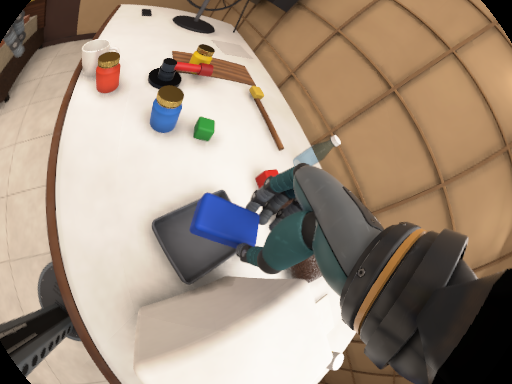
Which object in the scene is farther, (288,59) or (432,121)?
(288,59)

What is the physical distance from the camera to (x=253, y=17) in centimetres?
88.3

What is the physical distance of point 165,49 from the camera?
47.9 cm

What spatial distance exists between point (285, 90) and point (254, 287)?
3.156 feet

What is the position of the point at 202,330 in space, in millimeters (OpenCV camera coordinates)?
(-47, 122, 119)

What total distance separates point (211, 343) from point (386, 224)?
2.495ft

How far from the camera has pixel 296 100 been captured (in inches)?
32.65

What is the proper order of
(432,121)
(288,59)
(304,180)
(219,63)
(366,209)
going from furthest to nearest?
(288,59) > (219,63) > (432,121) > (304,180) > (366,209)

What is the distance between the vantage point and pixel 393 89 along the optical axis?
0.456m

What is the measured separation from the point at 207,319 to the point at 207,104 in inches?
21.22

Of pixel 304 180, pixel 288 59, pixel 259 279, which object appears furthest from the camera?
pixel 288 59

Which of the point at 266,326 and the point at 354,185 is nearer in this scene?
the point at 266,326

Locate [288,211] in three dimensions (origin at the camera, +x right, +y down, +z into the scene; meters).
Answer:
(0.036, 0.022, 0.197)

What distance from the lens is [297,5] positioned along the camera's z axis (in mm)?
621

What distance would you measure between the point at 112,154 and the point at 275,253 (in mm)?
383

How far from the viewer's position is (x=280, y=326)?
5.33 inches

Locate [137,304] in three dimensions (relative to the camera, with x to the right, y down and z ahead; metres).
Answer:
(-0.210, 0.199, 0.222)

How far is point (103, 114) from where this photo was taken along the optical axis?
11.45 inches

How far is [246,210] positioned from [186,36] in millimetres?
929

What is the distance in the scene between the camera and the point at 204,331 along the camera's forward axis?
0.116 m

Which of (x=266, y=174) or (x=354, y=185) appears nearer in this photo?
(x=266, y=174)

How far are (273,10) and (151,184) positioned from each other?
1315 millimetres

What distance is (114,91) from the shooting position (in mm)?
321
